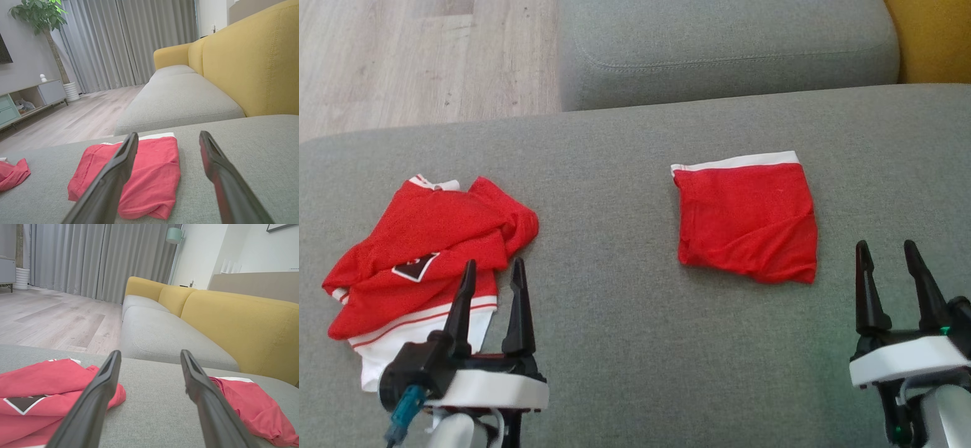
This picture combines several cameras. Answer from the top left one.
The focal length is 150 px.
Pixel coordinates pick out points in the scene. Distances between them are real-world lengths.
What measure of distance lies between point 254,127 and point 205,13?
2.60 metres

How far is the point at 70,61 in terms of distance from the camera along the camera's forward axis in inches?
150.92

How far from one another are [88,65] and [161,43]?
176.9cm

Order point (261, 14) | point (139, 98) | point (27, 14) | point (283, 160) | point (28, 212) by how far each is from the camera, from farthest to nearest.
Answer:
1. point (27, 14)
2. point (139, 98)
3. point (261, 14)
4. point (28, 212)
5. point (283, 160)

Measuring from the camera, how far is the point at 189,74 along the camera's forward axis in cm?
144.8

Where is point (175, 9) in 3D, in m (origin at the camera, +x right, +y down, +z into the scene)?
(0.540, -2.075, 3.213)

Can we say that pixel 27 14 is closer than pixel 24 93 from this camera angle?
No

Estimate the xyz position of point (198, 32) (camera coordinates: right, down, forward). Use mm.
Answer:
(1013, -1649, 3209)

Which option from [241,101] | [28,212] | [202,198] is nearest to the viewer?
[202,198]

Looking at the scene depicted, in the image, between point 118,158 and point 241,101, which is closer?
point 118,158

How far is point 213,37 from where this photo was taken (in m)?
1.12

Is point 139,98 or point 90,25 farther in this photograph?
point 90,25

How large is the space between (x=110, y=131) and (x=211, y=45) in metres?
1.12

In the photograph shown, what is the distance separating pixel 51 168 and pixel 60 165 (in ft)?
0.07

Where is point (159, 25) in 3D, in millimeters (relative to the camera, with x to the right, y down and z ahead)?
(207, -1814, 3348)

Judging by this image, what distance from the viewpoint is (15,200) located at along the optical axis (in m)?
0.28

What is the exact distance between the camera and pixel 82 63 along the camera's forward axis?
3.82 meters

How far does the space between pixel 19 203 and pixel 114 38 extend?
3755 mm

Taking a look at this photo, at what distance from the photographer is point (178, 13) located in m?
3.22

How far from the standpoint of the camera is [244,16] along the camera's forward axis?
46.56 inches

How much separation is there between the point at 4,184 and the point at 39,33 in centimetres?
355.1

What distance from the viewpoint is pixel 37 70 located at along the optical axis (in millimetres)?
2942

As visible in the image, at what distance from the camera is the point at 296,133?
287 millimetres
